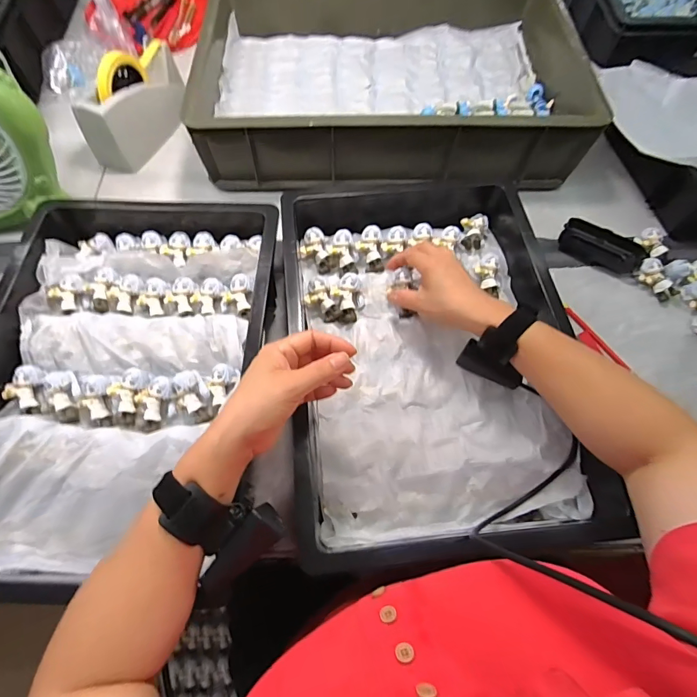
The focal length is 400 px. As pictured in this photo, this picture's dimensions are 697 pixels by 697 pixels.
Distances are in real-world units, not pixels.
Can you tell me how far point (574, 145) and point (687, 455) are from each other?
47.9 cm

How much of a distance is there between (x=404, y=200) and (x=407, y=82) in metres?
0.29

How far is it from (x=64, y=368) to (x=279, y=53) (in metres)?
0.67

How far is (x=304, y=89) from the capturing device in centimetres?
71.2

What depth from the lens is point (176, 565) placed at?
0.28m

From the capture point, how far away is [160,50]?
2.171ft

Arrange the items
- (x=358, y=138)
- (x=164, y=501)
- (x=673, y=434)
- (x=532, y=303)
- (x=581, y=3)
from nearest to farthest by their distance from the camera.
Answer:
(x=164, y=501) → (x=673, y=434) → (x=532, y=303) → (x=358, y=138) → (x=581, y=3)

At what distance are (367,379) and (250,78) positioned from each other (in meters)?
0.61

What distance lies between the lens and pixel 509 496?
41.2 cm

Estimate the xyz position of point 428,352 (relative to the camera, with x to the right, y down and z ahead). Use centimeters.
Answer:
(9.8, 0.6, 49.5)

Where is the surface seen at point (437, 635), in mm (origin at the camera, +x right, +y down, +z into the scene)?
(57, 183, 249)

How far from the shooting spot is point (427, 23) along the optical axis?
2.596 ft

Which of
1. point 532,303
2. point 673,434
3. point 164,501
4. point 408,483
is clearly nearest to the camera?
point 164,501

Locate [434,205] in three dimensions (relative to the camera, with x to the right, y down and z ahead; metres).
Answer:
(0.123, -0.204, 0.579)

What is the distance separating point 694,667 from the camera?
16.6 centimetres

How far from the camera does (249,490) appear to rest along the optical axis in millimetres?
437

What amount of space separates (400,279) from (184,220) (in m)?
0.30

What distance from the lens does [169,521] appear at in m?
0.27

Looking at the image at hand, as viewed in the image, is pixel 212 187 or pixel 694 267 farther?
pixel 212 187

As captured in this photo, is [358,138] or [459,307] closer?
[459,307]

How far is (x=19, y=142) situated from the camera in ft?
1.64

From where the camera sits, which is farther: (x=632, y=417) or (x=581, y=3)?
(x=581, y=3)

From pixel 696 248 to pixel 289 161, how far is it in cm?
60.1
